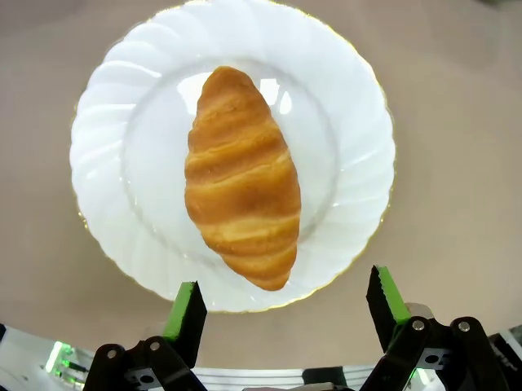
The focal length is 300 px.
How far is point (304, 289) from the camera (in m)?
0.224
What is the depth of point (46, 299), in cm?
24.3
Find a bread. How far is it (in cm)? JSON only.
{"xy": [242, 208], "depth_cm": 15.7}
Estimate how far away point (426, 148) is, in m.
0.200
